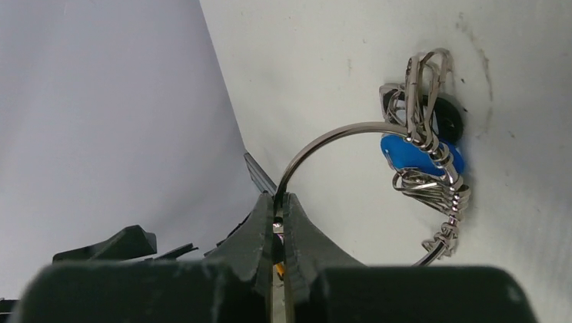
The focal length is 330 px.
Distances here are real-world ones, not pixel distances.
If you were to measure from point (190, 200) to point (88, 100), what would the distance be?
1.021ft

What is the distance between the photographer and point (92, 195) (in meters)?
0.715

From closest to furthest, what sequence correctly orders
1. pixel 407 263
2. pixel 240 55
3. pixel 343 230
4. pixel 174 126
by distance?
pixel 407 263 → pixel 343 230 → pixel 240 55 → pixel 174 126

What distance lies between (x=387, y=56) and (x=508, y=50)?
64 mm

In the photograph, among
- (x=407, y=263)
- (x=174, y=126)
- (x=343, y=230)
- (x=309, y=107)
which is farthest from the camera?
(x=174, y=126)

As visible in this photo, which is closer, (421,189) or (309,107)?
(421,189)

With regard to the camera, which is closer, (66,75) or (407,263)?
(407,263)

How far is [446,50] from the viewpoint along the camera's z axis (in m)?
0.130

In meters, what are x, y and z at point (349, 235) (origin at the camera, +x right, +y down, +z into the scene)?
(0.060, 0.070, 0.316)

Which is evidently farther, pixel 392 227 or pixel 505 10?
pixel 392 227

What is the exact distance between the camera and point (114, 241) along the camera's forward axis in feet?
0.973

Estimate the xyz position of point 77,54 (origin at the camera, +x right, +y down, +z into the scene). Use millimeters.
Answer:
(-395, -204, 617)

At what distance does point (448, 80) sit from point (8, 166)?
79.2cm

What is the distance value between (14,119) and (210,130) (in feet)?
1.216

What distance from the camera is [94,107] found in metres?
0.659

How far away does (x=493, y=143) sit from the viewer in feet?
0.415

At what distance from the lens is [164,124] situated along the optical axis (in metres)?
0.720

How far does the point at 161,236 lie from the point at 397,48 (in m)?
0.782

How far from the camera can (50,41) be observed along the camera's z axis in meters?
0.594

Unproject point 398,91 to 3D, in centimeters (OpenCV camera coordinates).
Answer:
(5.4, -3.3, 15.8)

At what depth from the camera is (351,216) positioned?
11.50 inches

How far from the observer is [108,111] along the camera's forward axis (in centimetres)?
67.1

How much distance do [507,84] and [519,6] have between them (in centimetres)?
2.5
